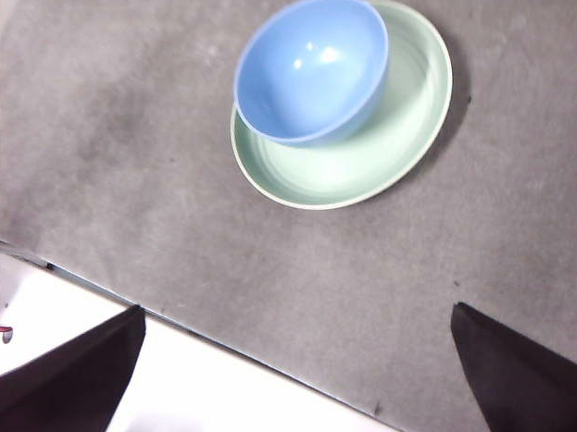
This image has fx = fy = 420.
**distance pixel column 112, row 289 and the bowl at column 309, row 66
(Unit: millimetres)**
301 millimetres

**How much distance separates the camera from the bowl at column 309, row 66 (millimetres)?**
400 millimetres

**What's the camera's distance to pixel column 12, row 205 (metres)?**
0.556 metres

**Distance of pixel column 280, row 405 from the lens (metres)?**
0.328 metres

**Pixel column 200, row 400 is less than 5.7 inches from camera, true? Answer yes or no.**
no

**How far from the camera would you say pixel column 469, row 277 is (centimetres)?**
29.4 centimetres

